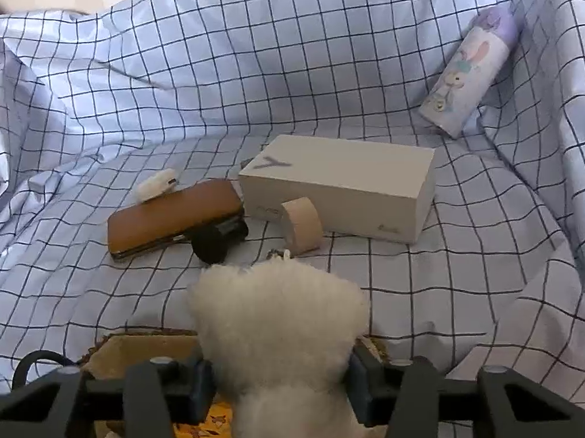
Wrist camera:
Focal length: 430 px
(1) Which is nearer to bumping into the top border of the picture: the fluffy white plush at pixel (x=279, y=327) or the beige tape roll at pixel (x=301, y=224)?
Solution: the beige tape roll
(2) If pixel rows were numbered from the bottom of the photo upward, which of the beige tape roll at pixel (x=301, y=224) or the fluffy white plush at pixel (x=279, y=327) would sit on a lower-numbered row?
Solution: the fluffy white plush
(3) Would `dist(the beige tape roll at pixel (x=301, y=224)) < dist(the fluffy white plush at pixel (x=279, y=327))` evaluate to true, with dist measured from the camera?
Solution: no
(4) Considering only the fluffy white plush at pixel (x=279, y=327) and the beige tape roll at pixel (x=301, y=224), is the beige tape roll at pixel (x=301, y=224) in the background or the foreground?
Solution: the background
